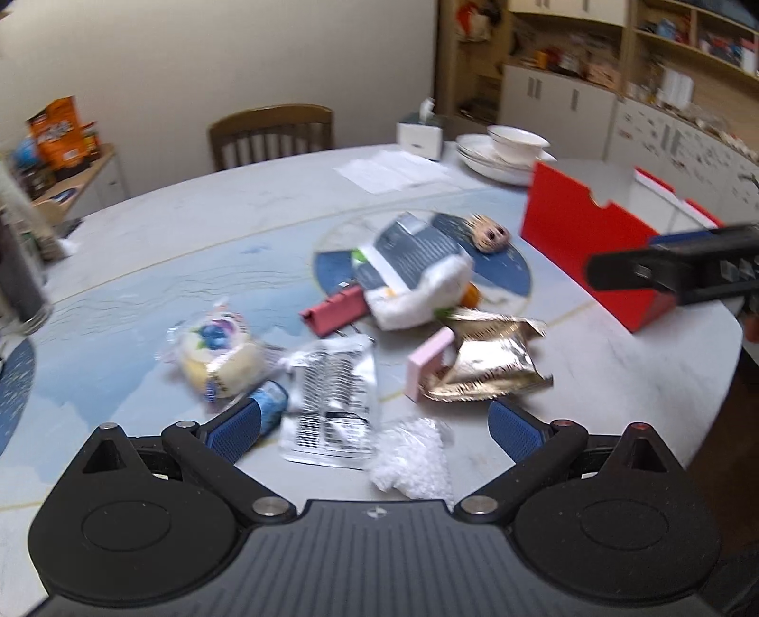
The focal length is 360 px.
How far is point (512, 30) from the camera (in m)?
1.917
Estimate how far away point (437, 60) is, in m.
2.660
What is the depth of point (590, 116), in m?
1.678
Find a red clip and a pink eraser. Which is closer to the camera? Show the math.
Red clip: pixel (335, 309), depth: about 29.9 cm
Pink eraser: pixel (430, 361), depth: about 23.3 cm
Compare the depths: 23.3 < 29.9
Answer: pink eraser
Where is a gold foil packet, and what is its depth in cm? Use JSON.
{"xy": [489, 363], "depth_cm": 23.4}
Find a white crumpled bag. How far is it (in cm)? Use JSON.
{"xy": [411, 434], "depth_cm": 20.6}
